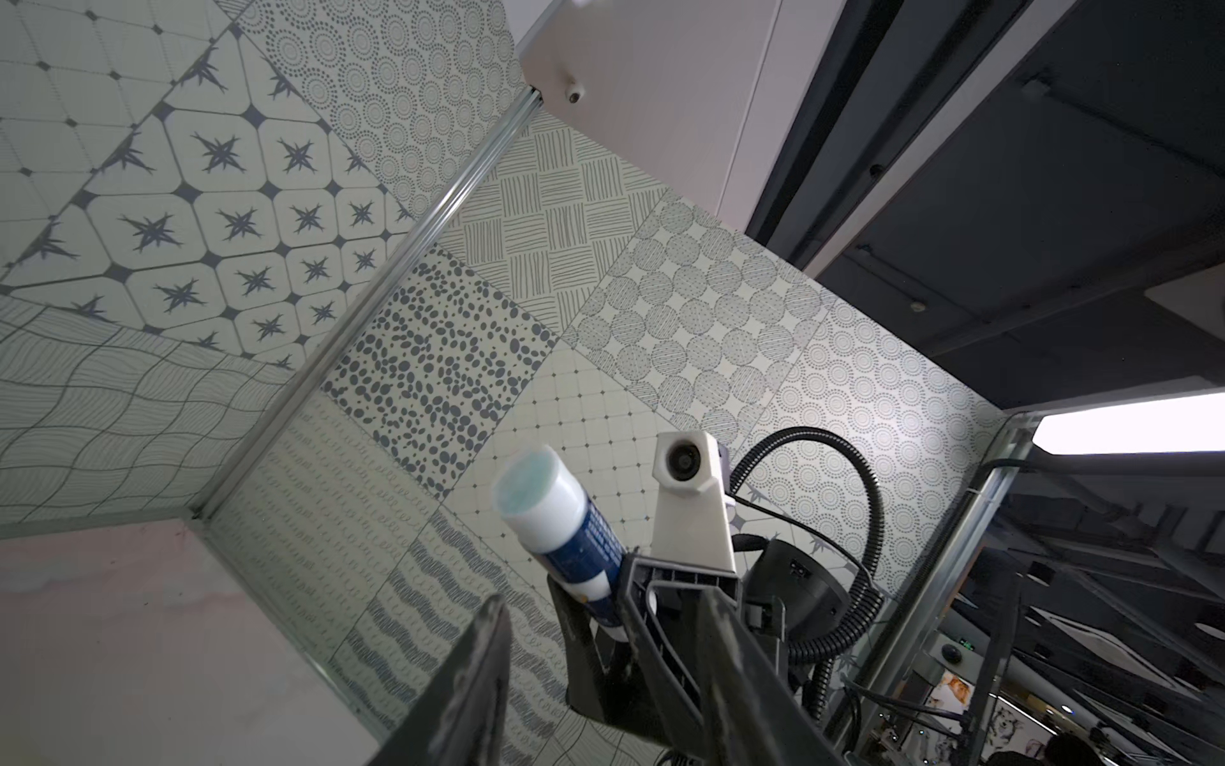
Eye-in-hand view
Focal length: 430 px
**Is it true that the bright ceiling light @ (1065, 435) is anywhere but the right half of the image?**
no

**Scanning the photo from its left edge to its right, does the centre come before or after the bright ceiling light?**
before

